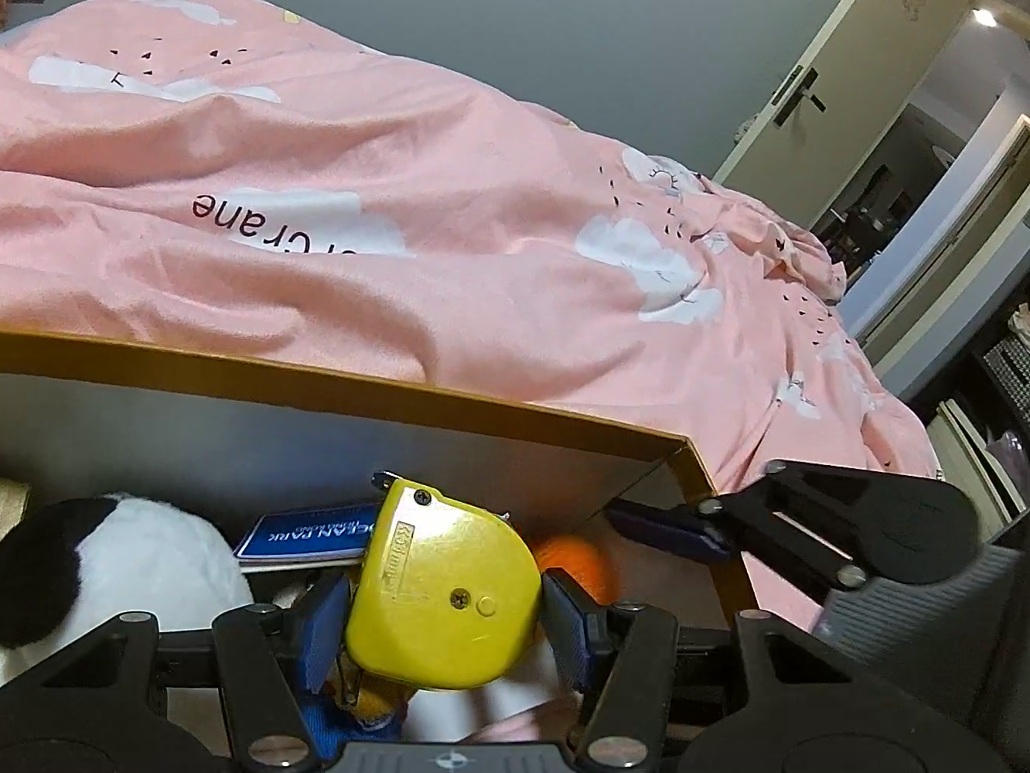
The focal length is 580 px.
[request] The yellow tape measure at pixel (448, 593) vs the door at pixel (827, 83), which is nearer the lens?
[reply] yellow tape measure
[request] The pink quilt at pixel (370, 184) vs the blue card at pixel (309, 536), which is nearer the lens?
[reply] blue card
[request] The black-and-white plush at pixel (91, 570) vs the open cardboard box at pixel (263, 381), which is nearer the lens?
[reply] black-and-white plush
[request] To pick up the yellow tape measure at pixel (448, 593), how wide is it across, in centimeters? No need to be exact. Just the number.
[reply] 5
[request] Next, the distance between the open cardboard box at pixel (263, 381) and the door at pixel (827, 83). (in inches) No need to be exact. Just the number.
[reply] 84
